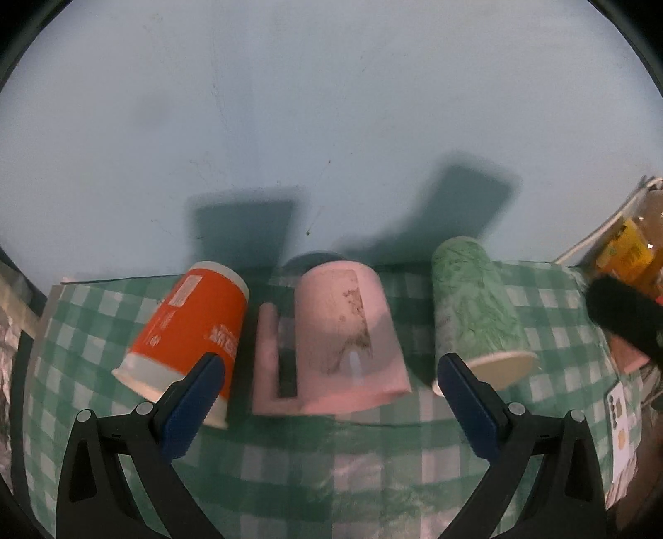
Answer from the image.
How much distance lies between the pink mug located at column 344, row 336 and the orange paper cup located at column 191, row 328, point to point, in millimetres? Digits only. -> 94
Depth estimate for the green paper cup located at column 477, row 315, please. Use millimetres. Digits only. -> 150
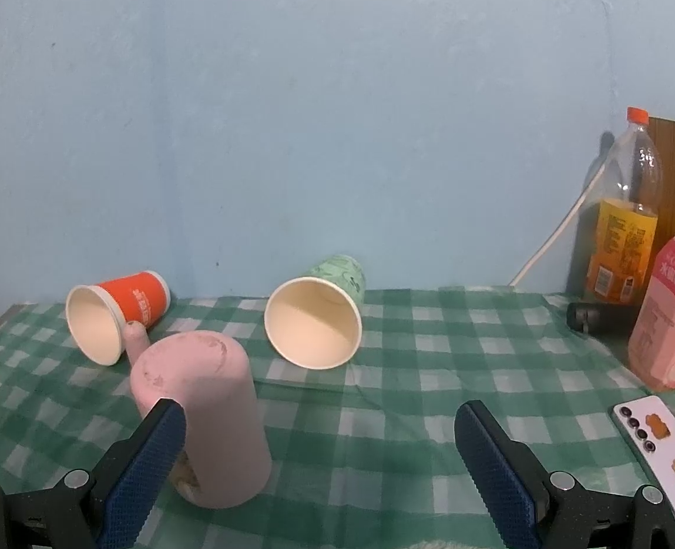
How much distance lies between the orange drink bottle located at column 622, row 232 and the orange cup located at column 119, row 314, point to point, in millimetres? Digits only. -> 557
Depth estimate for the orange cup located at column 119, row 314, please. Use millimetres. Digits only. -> 305
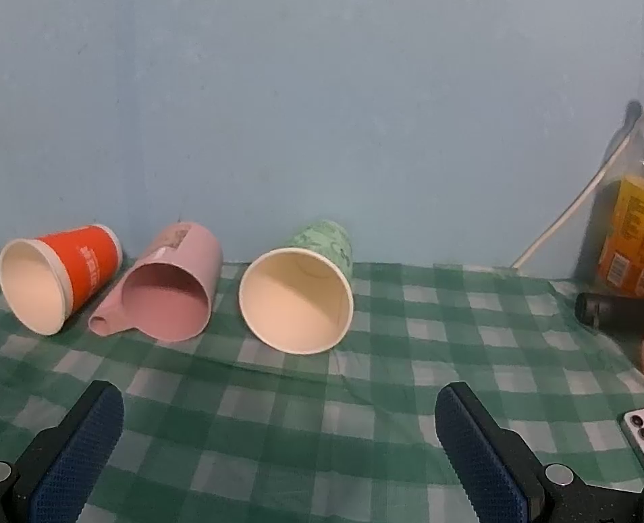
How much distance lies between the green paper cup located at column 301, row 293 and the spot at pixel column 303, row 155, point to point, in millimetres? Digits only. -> 135
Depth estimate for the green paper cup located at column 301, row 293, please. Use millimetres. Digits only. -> 366
